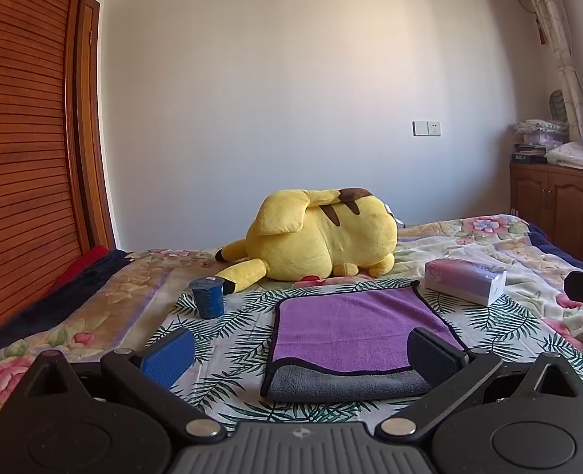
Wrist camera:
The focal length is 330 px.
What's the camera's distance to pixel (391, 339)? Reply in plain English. The camera is separated from pixel (391, 339) by 18.6 inches.
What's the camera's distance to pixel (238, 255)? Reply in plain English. The camera is separated from pixel (238, 255) by 37.7 inches.
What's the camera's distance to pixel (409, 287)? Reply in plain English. The camera is separated from pixel (409, 287) by 25.7 inches.
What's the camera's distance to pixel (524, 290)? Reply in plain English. The camera is separated from pixel (524, 290) by 23.9 inches.
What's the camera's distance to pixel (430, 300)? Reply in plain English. The camera is separated from pixel (430, 300) by 23.2 inches.
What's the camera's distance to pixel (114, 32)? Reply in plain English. The camera is separated from pixel (114, 32) by 63.0 inches.
